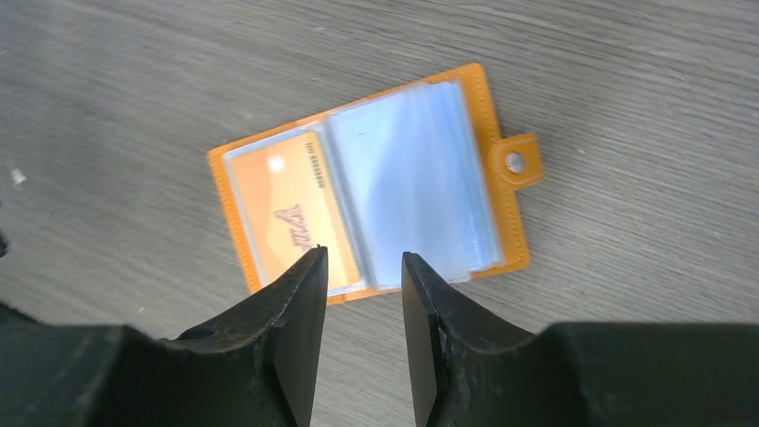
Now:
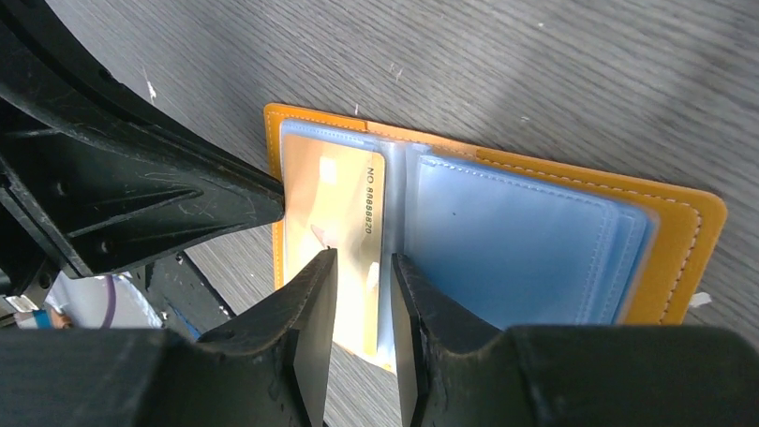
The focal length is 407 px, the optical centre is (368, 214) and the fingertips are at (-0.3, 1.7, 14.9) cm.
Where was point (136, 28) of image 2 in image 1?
[4, 127]
